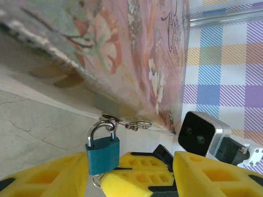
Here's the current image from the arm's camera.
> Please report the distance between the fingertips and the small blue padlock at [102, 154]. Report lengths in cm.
About 2.8 centimeters straight-line.
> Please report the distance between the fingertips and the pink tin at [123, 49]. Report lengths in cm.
About 6.2 centimeters straight-line.
